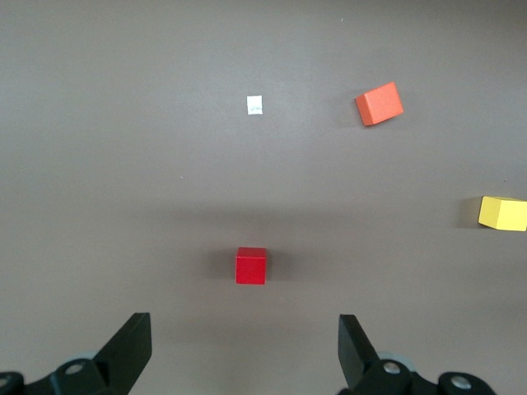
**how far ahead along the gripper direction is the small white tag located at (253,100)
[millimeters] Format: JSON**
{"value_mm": 375}

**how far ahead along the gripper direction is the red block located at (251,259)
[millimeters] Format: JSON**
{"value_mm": 354}

